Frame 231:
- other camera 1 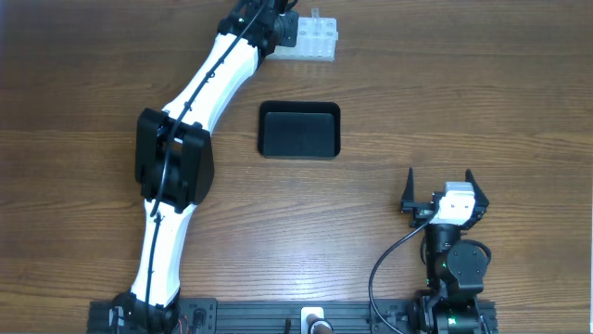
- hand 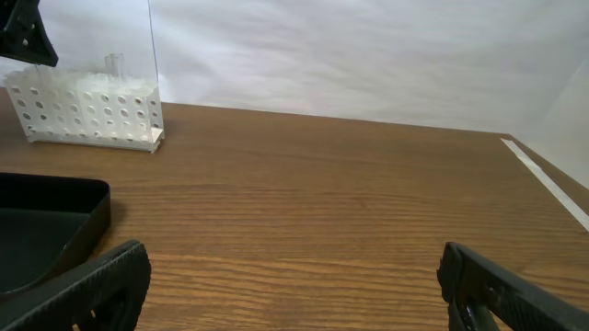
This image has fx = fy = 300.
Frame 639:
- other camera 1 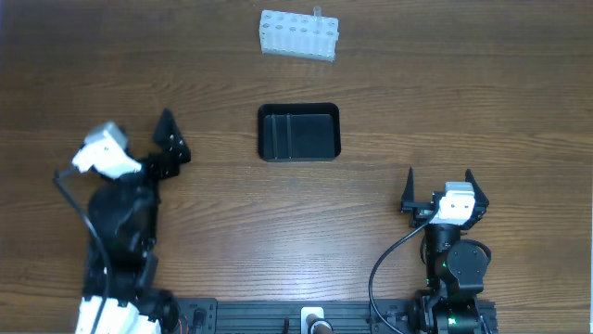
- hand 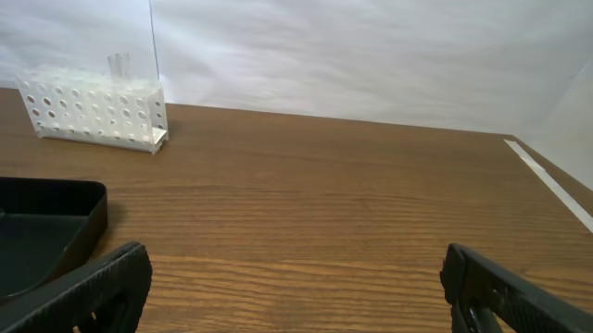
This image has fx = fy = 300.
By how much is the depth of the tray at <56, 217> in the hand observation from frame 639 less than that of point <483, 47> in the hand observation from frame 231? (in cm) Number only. 25.6
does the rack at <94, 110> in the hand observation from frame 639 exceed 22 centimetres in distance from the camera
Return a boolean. True
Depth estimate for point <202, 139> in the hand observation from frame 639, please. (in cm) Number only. 49.4
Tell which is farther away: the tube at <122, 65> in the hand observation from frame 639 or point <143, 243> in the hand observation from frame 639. tube at <122, 65> in the hand observation from frame 639
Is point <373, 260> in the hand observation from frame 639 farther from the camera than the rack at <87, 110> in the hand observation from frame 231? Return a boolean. False
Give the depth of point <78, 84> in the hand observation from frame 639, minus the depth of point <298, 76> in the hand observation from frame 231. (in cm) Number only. -19.1
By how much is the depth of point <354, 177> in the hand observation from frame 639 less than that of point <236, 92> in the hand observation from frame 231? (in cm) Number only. 14.6
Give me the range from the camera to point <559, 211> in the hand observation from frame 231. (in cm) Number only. 44.3
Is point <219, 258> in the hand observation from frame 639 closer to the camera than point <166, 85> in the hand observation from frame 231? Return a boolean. True
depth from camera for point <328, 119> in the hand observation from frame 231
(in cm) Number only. 62.5
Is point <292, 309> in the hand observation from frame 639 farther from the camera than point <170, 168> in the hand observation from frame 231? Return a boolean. False
